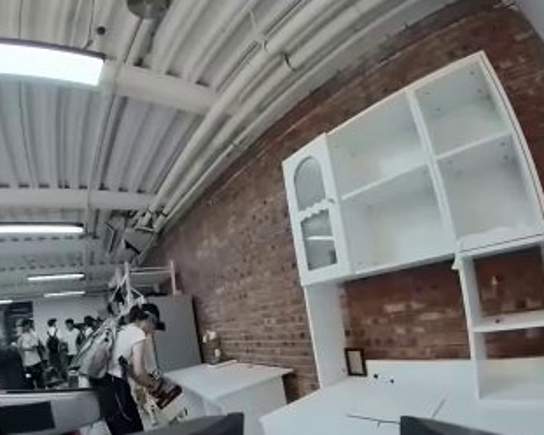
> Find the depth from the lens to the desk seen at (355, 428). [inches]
It's 24.6 inches away.
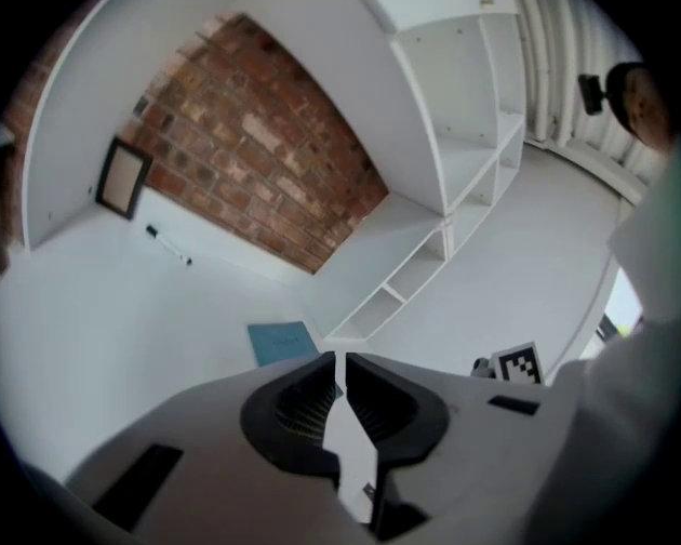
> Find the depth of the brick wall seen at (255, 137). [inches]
It's 12.7 inches away.
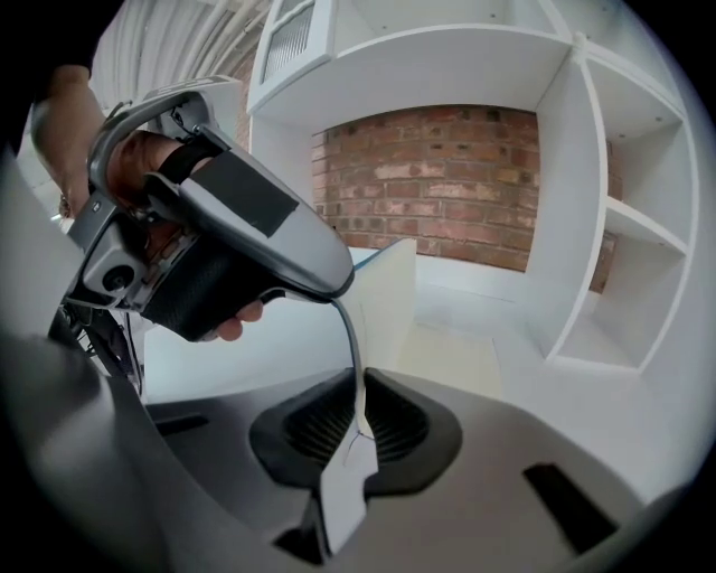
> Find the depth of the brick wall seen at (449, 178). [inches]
It's 16.2 inches away.
